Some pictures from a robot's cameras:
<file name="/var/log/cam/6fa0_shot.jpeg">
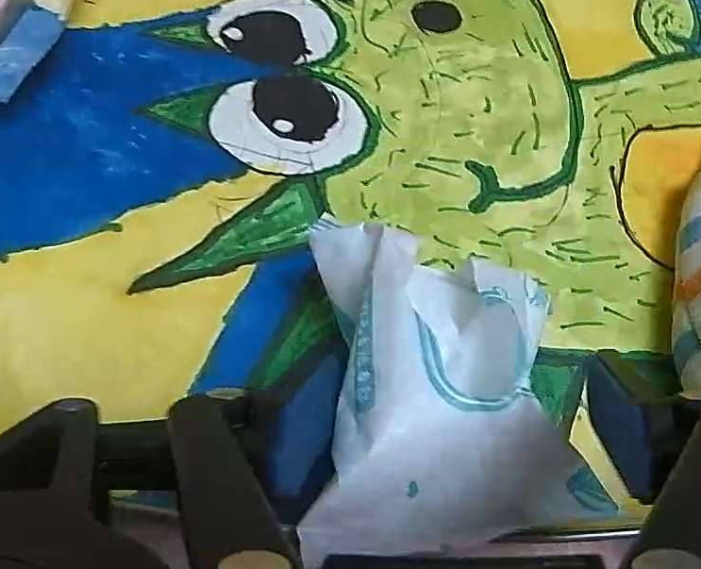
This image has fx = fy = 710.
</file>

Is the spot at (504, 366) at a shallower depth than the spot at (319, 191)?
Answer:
yes
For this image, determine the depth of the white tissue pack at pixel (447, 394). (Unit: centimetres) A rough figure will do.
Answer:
12 cm
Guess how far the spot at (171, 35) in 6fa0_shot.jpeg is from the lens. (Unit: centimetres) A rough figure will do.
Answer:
25 cm
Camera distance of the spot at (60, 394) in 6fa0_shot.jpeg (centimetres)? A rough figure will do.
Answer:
18 cm
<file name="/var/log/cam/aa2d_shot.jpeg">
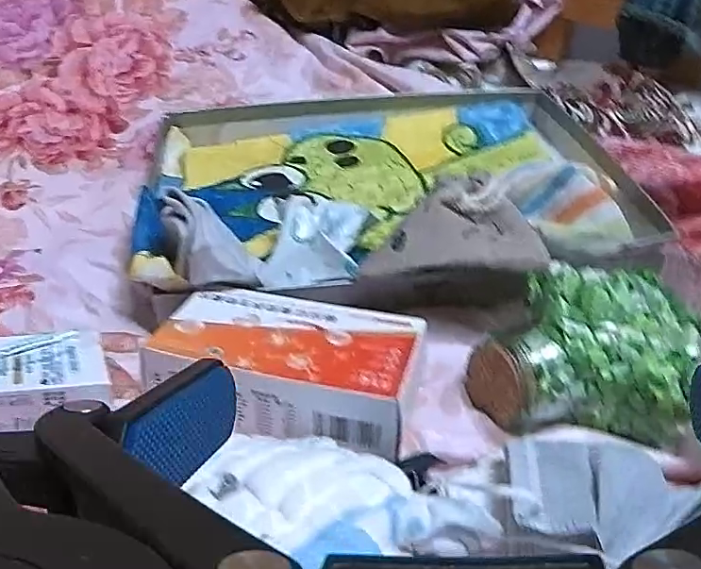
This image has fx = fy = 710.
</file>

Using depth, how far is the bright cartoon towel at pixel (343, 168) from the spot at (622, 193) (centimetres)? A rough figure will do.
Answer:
23 cm
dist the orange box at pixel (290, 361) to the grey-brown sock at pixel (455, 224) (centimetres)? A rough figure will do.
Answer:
14 cm
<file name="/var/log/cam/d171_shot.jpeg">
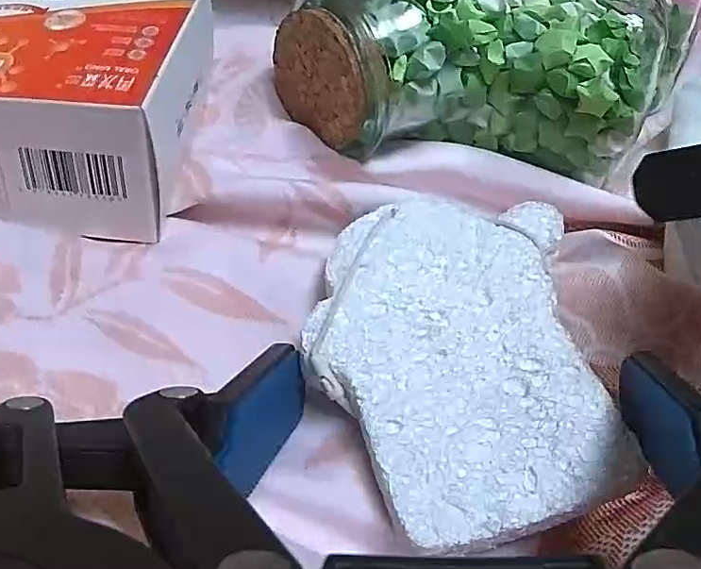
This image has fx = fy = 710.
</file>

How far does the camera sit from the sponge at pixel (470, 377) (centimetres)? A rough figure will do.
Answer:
15 cm
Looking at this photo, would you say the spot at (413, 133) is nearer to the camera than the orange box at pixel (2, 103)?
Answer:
no
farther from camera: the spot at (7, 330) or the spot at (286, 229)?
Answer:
the spot at (286, 229)
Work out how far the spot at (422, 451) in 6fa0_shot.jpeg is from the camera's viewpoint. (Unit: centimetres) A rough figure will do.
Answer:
12 cm
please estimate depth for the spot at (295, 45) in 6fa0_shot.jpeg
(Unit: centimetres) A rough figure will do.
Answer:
26 cm
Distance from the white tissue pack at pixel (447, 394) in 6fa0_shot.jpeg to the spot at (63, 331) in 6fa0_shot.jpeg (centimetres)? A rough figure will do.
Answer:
12 cm
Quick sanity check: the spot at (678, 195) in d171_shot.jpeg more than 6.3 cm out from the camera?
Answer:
yes
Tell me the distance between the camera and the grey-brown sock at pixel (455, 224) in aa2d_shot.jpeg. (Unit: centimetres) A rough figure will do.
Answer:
41 cm
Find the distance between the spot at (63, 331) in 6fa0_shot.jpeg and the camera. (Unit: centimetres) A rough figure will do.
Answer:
19 cm
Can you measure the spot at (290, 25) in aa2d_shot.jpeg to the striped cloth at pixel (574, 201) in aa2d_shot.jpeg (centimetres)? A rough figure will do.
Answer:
53 cm
